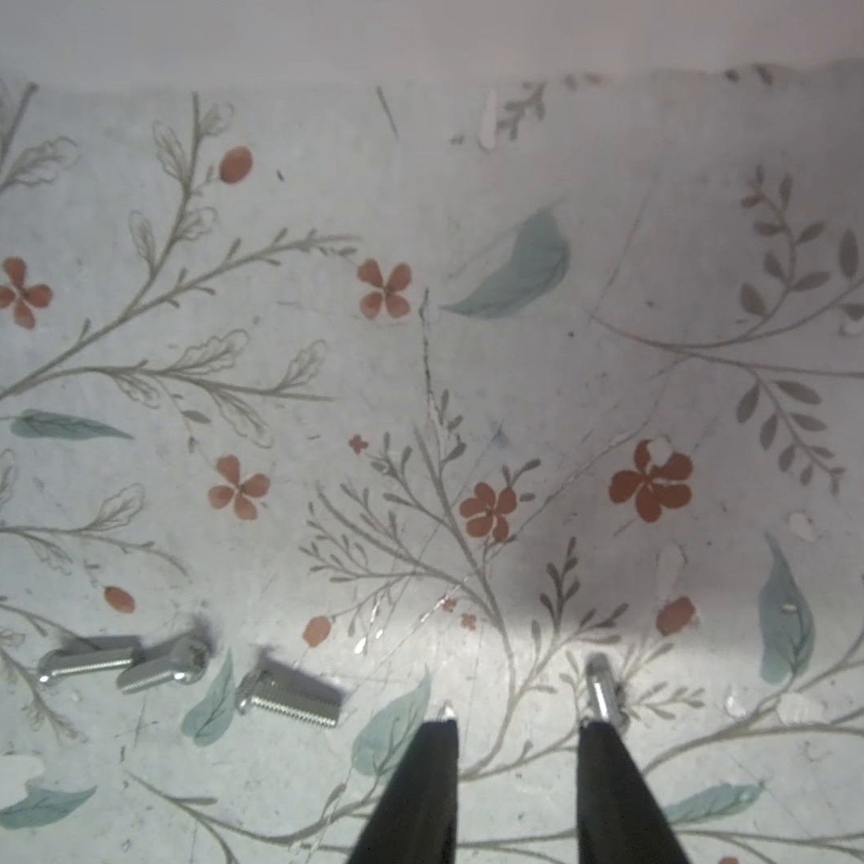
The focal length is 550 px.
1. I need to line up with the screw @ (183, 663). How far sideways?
3.1 inches left.
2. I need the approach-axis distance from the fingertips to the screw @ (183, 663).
~1.2 inches.
